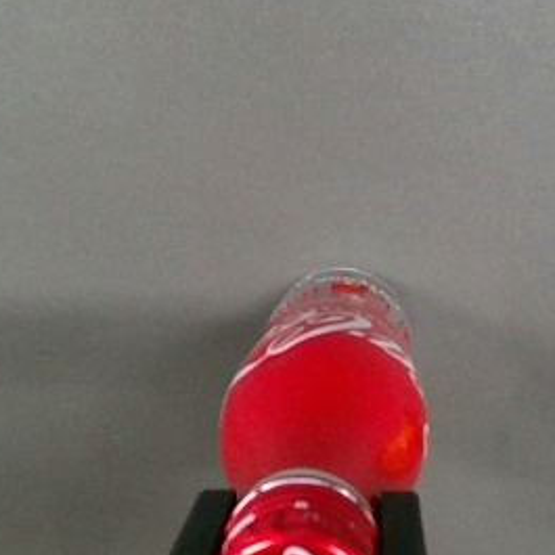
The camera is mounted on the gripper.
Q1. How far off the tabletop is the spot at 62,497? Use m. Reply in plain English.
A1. Relative to the tabletop, the height of the spot at 62,497 is 0.000 meters.

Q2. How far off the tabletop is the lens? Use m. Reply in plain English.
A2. The camera is 0.300 meters above the tabletop.

